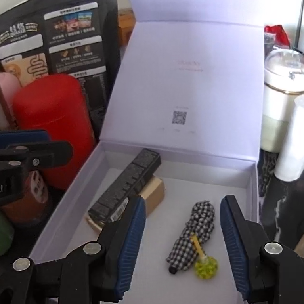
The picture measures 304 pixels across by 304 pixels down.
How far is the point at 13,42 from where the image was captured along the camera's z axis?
1.056 ft

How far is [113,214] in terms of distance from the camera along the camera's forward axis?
0.259 metres

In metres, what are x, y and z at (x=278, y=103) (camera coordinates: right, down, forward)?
(0.179, -0.069, 0.311)

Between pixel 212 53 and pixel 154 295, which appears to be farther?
pixel 212 53

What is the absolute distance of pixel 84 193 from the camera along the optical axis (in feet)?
1.051

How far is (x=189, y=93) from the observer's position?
1.088 feet

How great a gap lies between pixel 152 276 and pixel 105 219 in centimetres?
8.5

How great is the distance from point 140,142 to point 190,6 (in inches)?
9.08

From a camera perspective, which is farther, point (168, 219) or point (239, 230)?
point (168, 219)

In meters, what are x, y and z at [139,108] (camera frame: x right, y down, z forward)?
(-0.019, -0.063, 0.347)

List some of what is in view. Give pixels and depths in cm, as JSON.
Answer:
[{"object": "black-and-white checked fabric scrunchie", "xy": [194, 233], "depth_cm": 25.9}, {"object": "small yellow-green hair clip", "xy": [206, 267], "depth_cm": 23.1}, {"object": "dark marbled worktop", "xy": [291, 207], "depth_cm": 29.6}]

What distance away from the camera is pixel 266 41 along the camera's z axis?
560 mm

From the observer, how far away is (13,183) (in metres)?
0.102

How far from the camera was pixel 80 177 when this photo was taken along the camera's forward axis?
12.20 inches

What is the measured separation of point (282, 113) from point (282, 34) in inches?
17.14

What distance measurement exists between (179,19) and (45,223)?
1.258 feet

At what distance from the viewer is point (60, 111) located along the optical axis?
28.1cm
